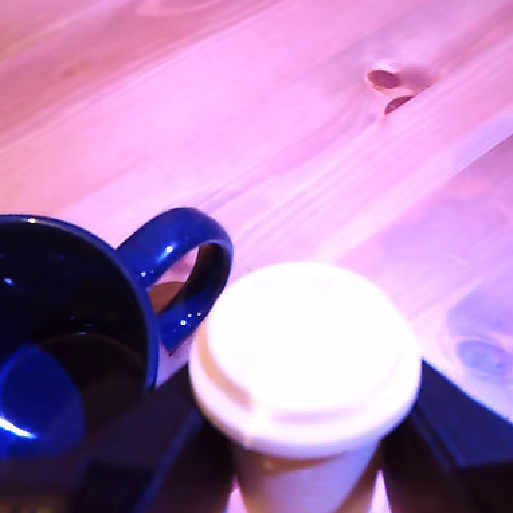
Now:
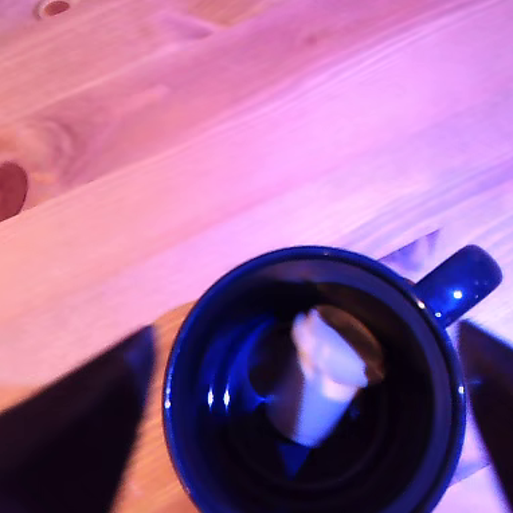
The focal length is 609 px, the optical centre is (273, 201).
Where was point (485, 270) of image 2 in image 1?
[201, 228]
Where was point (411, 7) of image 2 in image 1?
[167, 35]
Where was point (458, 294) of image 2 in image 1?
[169, 250]
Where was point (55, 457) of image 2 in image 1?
on the gripper
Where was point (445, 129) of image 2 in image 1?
[208, 138]
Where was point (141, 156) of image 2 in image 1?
out of view
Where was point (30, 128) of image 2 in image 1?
out of view
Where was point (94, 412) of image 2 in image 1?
on the gripper
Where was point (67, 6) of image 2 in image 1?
out of view
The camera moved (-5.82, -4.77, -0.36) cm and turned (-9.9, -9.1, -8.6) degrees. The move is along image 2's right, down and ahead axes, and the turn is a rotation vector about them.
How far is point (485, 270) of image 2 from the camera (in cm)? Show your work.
In image 1: (201, 228)
Lens distortion: small
Corrected for the turn = (201, 228) rotated by (9.9, 9.1, 8.6) degrees = (302, 119)
Parallax in x = 302 - 485 = -183 px
Pixels from centre = 302 - 273 = 29 px
Depth = (focal length × move right - pixels from centre × move ahead) / parallax = (609 × (-5.82) - 29 × (-0.36)) / (-183) = (-3544.38 - (-10.44)) / (-183) = -3533.94 / (-183) = 19.3 cm
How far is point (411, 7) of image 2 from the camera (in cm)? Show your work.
In image 1: (167, 35)
Lens distortion: small
Corrected for the turn = (167, 35) rotated by (9.9, 9.1, 8.6) degrees = (296, -90)
Parallax in x = 296 - 411 = -115 px
Pixels from centre = 296 - 273 = 23 px
Depth = (focal length × move right - pixels from centre × move ahead) / parallax = (609 × (-5.82) - 23 × (-0.36)) / (-115) = (-3544.38 - (-8.28)) / (-115) = -3536.1 / (-115) = 30.7 cm
